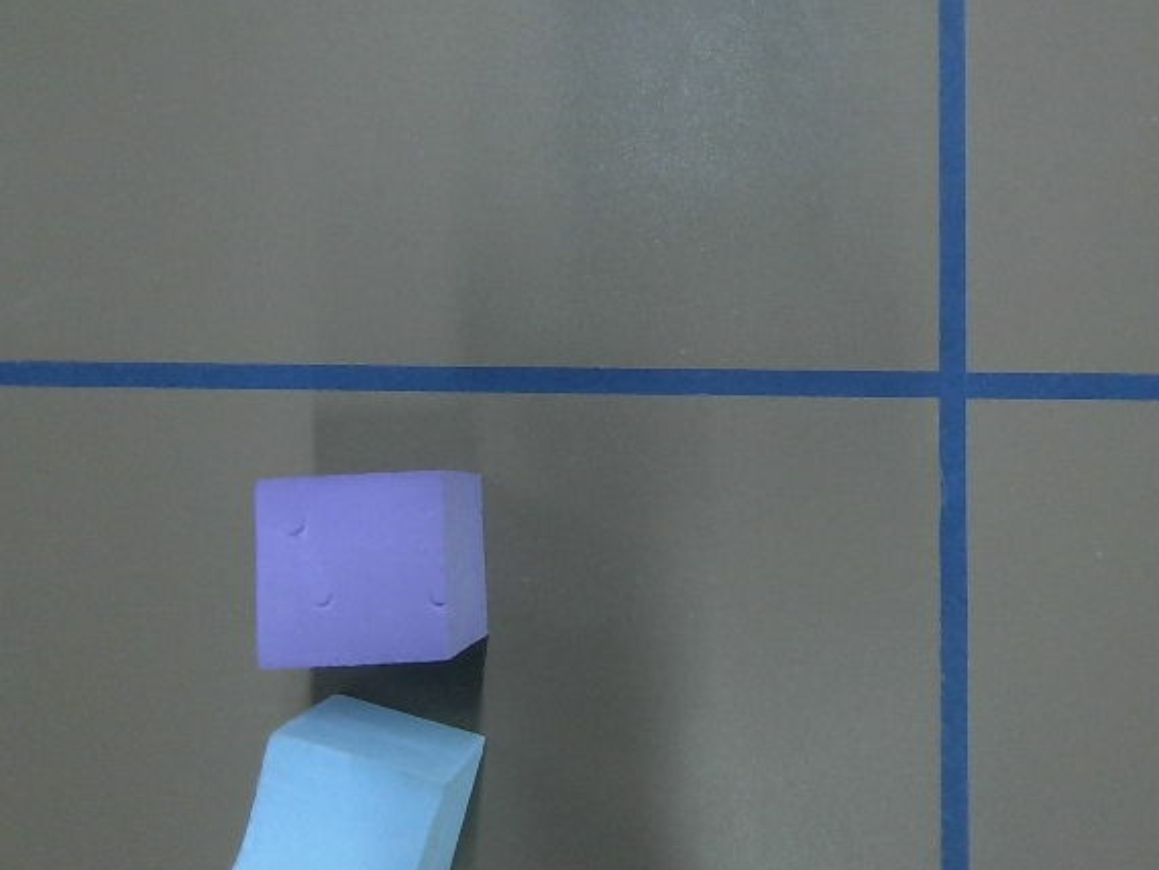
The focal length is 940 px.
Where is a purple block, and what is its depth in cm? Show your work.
Pixel: (369, 559)
Edge pixels: (256, 574), (482, 564)
Span in pixels = sqrt((482 - 256)**2 + (574 - 564)**2) = 226 px
Real span ~ 7.7 cm
Distance = focal length * real span / span in pixels = 940 * 7.7 / 226 = 32.0 cm
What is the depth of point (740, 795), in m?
0.35
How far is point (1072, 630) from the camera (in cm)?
35.4
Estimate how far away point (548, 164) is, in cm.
37.4
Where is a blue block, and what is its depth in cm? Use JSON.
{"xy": [363, 787], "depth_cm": 29.8}
